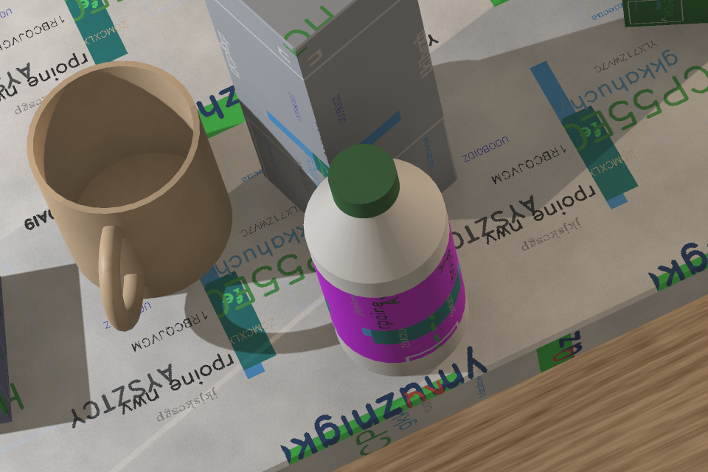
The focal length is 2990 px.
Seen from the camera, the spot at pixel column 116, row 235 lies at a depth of 1.4 meters.
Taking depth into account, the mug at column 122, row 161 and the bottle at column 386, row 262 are 0.2 meters apart.
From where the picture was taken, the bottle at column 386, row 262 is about 1.3 meters away.
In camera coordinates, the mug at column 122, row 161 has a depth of 1.5 meters.
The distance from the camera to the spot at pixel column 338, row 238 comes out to 1.3 meters.
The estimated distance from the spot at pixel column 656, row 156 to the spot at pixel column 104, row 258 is 0.3 meters.
